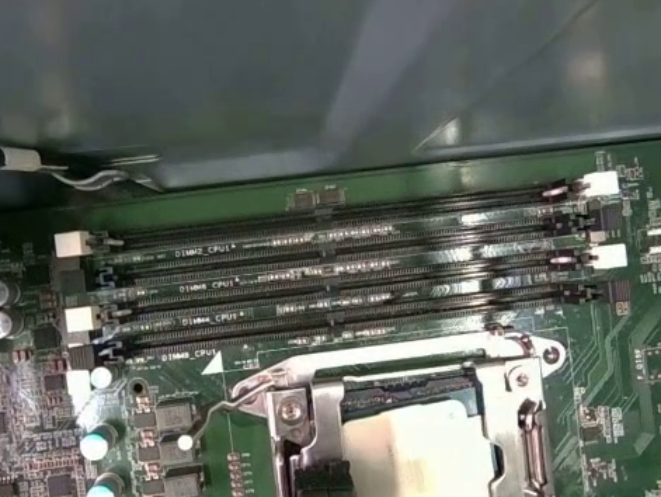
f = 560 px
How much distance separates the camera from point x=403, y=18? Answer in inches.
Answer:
I'd estimate 3.1 in.
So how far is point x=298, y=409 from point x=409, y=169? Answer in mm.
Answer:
Around 79 mm.
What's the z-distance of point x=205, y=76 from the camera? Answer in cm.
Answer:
9.1 cm, roughly.
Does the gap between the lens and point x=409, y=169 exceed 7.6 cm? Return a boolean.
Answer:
true
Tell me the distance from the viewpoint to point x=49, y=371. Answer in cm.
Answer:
Looks like 15.7 cm.
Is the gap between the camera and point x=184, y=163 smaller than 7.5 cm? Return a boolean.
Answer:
false
